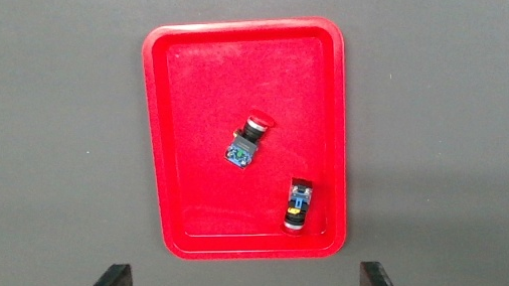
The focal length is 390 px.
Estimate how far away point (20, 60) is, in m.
0.558
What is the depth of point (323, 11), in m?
0.523
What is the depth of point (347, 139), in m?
0.556
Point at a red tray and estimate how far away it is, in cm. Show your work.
Location: (212, 74)
Endpoints: (241, 22), (253, 257)
Apparent size = √((253 − 241)² + (257 − 22)²) = 235 px
Actual size ≈ 33.0 cm
Depth = focal length × actual size ÷ apparent size = 390 × 33.0 ÷ 235 = 54.8 cm
